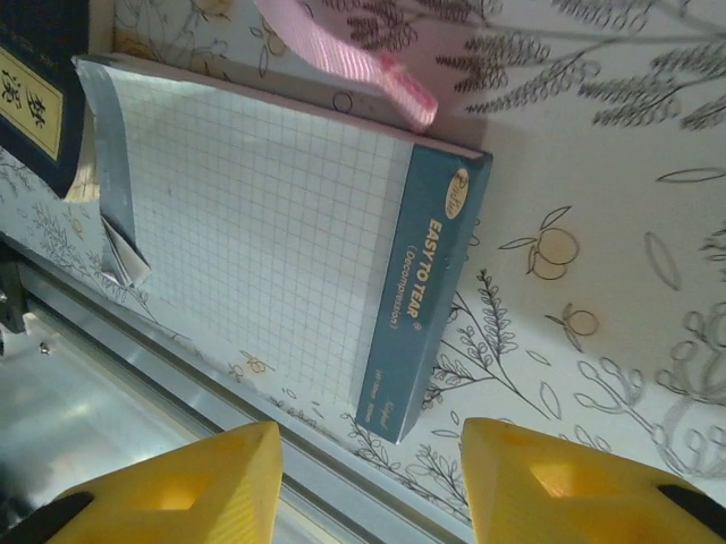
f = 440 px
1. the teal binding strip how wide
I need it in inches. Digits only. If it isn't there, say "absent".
0.7
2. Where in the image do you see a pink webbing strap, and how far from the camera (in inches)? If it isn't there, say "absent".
352,57, 4.0 in
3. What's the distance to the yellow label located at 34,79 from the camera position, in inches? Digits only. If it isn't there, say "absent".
7.2
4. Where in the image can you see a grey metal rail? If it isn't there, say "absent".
138,370
